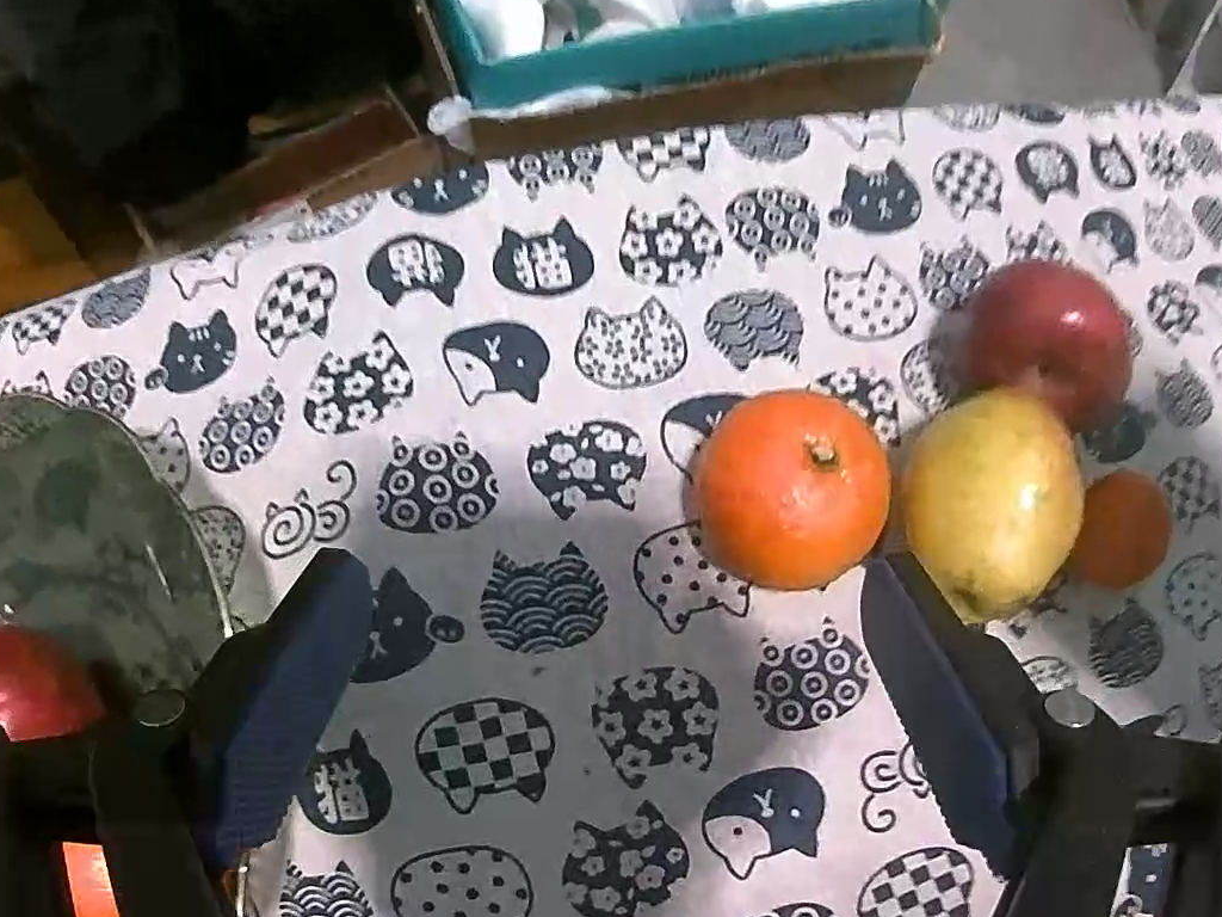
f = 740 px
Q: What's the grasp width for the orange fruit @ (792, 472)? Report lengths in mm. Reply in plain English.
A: The orange fruit @ (792, 472): about 59 mm.
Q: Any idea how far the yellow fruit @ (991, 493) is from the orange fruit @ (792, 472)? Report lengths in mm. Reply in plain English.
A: Close to 61 mm.
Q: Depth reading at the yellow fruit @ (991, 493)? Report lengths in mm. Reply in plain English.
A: The depth is 192 mm.
